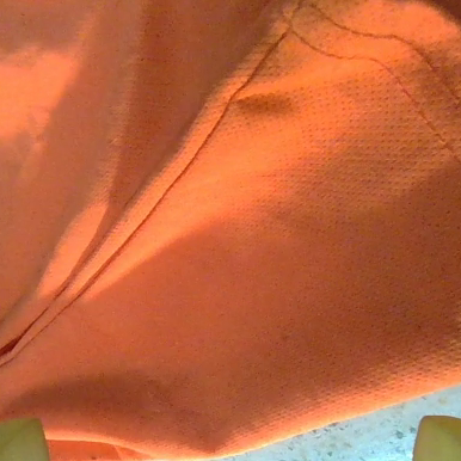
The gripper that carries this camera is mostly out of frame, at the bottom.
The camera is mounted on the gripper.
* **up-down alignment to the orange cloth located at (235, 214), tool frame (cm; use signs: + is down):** -2
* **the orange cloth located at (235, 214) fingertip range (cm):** 7
